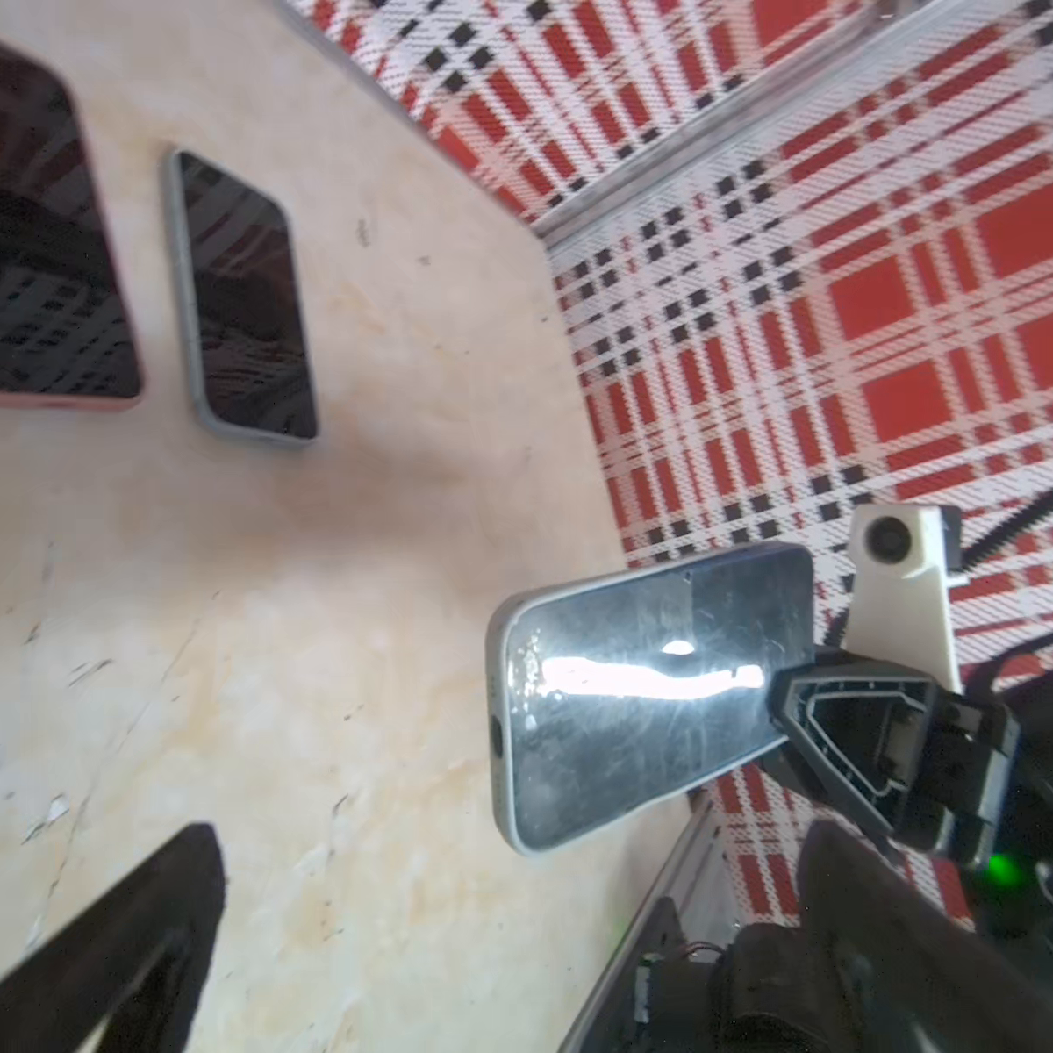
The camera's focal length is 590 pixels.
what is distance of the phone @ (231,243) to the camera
Around 32.7 cm.
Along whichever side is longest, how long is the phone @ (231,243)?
Around 14.9 cm.
